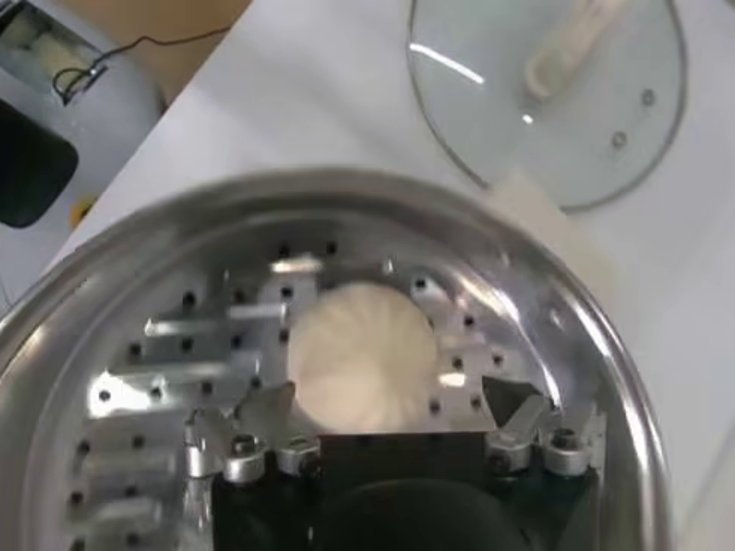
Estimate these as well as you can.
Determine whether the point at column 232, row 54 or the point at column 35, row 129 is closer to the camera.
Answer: point at column 232, row 54
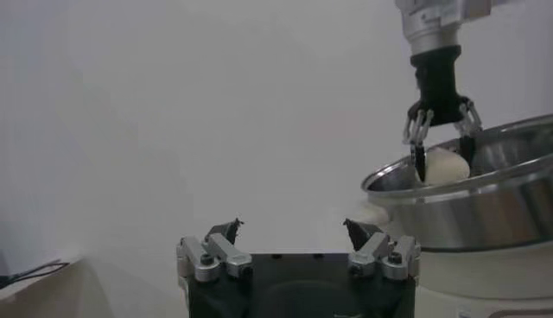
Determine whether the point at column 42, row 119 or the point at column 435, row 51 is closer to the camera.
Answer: point at column 435, row 51
